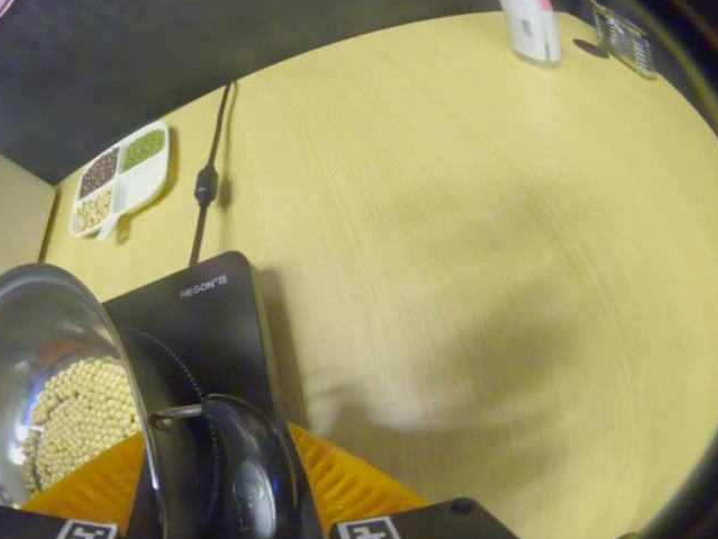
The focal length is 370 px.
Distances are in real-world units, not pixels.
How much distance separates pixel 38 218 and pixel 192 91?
0.981ft

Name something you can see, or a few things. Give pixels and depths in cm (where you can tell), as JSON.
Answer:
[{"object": "cooktop", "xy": [208, 321], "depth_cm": 18.8}, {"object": "pot", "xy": [6, 355], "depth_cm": 16.7}, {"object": "small bottle", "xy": [523, 6]}]

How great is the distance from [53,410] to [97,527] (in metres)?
0.223

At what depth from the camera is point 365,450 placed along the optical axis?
0.621ft

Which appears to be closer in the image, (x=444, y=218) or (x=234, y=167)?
(x=444, y=218)

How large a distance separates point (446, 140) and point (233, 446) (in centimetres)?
28.6

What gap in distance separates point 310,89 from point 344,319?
290 millimetres

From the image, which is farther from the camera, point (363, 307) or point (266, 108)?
point (266, 108)

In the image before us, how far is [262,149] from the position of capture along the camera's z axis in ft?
1.067

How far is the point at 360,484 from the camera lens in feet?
0.314

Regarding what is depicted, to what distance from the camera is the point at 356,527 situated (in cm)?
6.6

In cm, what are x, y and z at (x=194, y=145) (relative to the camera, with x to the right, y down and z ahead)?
(-17.4, -16.3, 35.4)

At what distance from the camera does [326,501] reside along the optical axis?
85 mm

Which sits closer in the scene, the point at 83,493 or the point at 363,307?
the point at 83,493

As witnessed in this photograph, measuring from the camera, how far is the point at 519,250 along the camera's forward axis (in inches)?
8.96

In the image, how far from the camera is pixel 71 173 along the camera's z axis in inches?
15.91

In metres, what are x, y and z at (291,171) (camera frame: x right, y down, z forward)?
(-0.054, -0.097, 0.302)

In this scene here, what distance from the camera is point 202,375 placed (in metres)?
0.174
